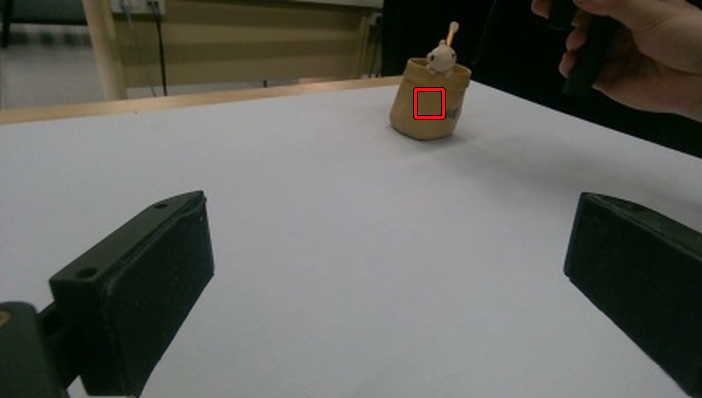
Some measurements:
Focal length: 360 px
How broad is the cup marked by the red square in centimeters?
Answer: 6.9
